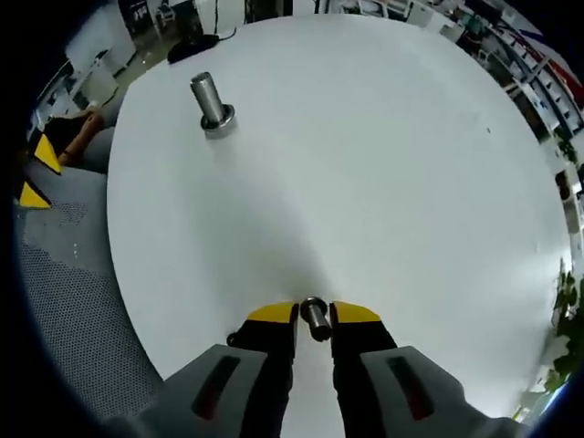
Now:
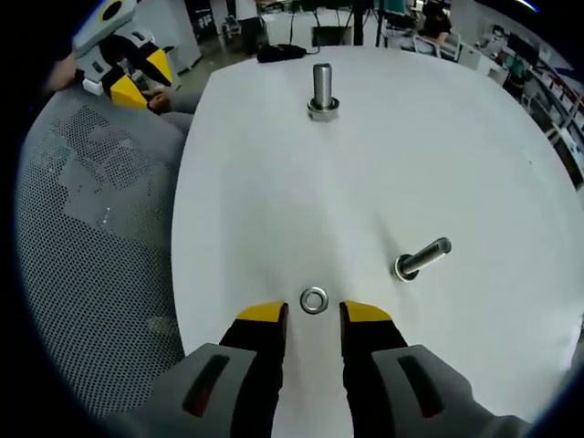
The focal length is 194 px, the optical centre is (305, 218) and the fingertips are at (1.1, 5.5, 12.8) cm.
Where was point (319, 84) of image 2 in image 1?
[204, 98]
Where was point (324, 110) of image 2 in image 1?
[219, 125]
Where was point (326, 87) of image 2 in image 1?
[212, 99]
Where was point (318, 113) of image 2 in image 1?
[213, 130]
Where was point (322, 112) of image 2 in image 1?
[217, 128]
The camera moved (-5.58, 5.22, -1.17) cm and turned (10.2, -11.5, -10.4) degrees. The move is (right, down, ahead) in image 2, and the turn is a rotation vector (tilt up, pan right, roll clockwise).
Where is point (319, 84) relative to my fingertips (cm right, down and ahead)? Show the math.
Same point in image 1: (204, 98)
Lens distortion: noticeable, but triangulation still works here
Without the rotation = (204, 98) rotated by (-10.2, 11.5, 10.4) degrees = (272, 137)
Parallax in y = 137 - 84 = 53 px
Pixels from centre = 137 - 218 = -81 px
Depth = (focal length × move down - pixels from centre × move ahead) / parallax = (194 × 5.22 - (-81) × (-1.17)) / 53 = (1012.68 - 94.77) / 53 = 917.91 / 53 = 17.3 cm
Right of the camera ≈ 1.5 cm
Down from the camera ≈ -14.5 cm
Offset = (right, down, depth) - fingertips = (1.5, -14.5, 17.3) - (1.1, 5.5, 12.8) = (0.4, -20.0, 4.5) cm
Between the fingers? no
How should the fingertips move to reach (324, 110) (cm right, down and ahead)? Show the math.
Same point in image 1: (219, 125)
Lens distortion: noticeable, but triangulation still works here
Without the rotation = (219, 125) rotated by (-10.2, 11.5, 10.4) degrees = (279, 159)
Parallax in y = 159 - 110 = 49 px
Pixels from centre = 159 - 218 = -59 px
Depth = (focal length × move down - pixels from centre × move ahead) / parallax = (194 × 5.22 - (-59) × (-1.17)) / 49 = (1012.68 - 69.03) / 49 = 943.65 / 49 = 19.3 cm
Right of the camera ≈ 2.1 cm
Down from the camera ≈ -12.1 cm
Offset = (right, down, depth) - fingertips = (2.1, -12.1, 19.3) - (1.1, 5.5, 12.8) = (1.0, -17.6, 6.5) cm
Between the fingers? no
